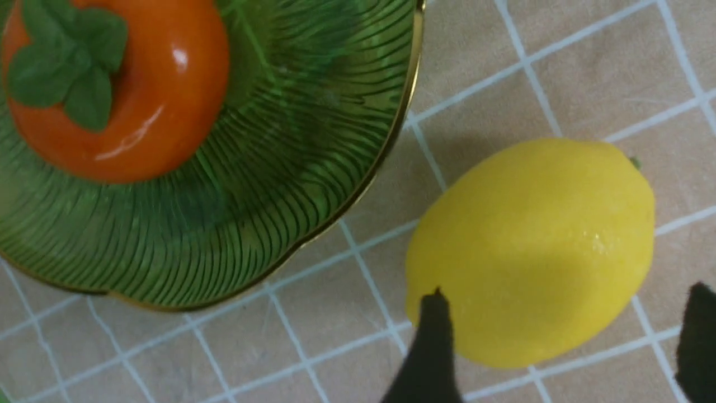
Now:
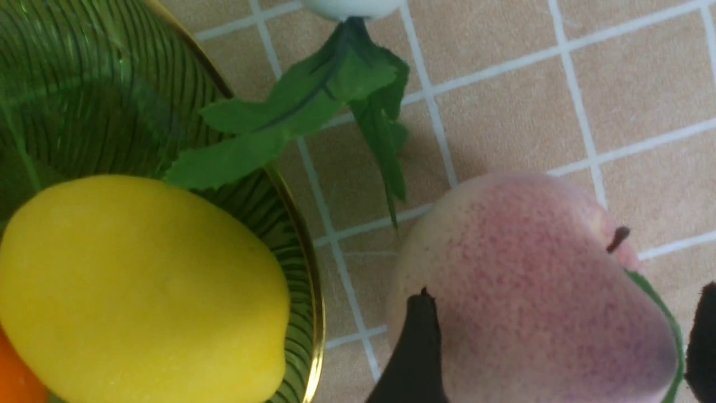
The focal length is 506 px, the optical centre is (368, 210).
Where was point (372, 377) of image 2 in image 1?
[502, 16]
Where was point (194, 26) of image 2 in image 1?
out of view
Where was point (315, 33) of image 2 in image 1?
out of view
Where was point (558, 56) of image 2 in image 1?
out of view
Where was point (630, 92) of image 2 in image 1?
out of view
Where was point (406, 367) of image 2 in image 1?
on the gripper
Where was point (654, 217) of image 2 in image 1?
out of view
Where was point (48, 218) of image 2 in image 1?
out of view
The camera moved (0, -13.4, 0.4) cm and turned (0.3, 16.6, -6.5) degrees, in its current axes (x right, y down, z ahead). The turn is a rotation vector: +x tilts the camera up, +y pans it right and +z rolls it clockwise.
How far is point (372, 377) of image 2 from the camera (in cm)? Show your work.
In image 1: (502, 16)
Lens distortion: small
Without the rotation = (502, 16) rotated by (-0.3, -16.6, 6.5) degrees = (372, 34)
Parallax in y = 34 - 377 = -343 px
Pixels from centre = 34 - 210 = -176 px
Depth = (focal length * move down - pixels from centre * move ahead) / parallax = (506 * (-13.4) - (-176) * 0.4) / (-343) = (-6780.4 - (-70.4)) / (-343) = -6710 / (-343) = 19.6 cm
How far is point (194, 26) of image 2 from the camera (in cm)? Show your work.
In image 1: out of view, so can't triangulate
Estimated depth: about 17.4 cm
